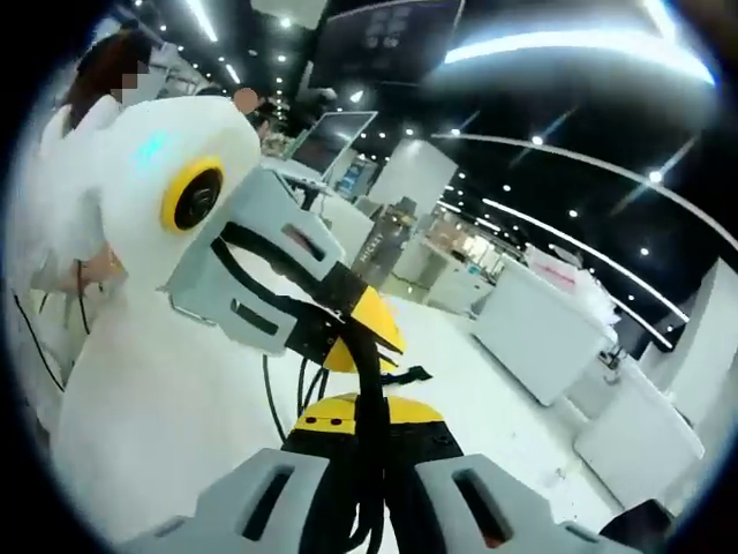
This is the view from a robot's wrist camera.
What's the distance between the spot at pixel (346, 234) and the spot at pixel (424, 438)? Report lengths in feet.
7.0 ft
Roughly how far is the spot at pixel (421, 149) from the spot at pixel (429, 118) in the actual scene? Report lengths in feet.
2.7 ft
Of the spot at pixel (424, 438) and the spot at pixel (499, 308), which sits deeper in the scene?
The spot at pixel (499, 308)
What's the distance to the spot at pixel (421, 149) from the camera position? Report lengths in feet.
14.9 ft
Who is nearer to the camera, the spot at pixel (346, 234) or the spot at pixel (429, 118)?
The spot at pixel (346, 234)
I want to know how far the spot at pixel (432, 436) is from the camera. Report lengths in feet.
0.2 ft
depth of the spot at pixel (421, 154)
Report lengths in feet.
15.0 ft
